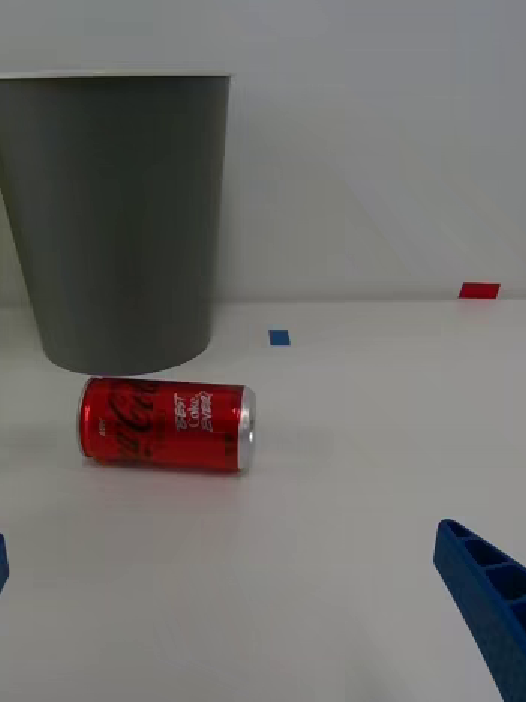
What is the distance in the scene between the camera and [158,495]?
0.347 m

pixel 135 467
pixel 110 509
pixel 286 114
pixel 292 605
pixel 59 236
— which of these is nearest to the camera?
pixel 292 605

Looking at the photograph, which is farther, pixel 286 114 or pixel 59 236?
pixel 286 114

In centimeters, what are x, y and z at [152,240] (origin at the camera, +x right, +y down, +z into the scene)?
(-8.6, -8.5, 45.1)

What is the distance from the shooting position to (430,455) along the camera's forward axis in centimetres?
39.6

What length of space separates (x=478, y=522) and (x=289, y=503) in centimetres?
10.6

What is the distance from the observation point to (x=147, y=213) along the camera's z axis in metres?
0.440

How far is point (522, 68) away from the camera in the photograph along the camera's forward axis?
0.594 meters

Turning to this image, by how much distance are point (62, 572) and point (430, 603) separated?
18.1 cm

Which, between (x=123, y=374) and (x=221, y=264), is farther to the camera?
(x=221, y=264)

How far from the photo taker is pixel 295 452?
1.294 feet

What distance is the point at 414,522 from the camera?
0.333m

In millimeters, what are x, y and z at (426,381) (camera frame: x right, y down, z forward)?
(135, 26, 498)

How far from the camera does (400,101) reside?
1.961 feet

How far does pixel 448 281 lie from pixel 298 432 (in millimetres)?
357

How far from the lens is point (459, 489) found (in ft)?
1.189

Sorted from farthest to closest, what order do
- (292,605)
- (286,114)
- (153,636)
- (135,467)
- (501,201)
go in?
(501,201) → (286,114) → (135,467) → (292,605) → (153,636)

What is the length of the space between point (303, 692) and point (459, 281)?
54.7 centimetres

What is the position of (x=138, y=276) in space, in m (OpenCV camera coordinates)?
(-0.098, -0.058, 0.459)

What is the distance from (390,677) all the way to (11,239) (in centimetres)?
55.2

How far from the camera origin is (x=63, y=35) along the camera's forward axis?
542 mm

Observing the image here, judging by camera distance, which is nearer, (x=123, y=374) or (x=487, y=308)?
(x=123, y=374)

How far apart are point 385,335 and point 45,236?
0.329 m
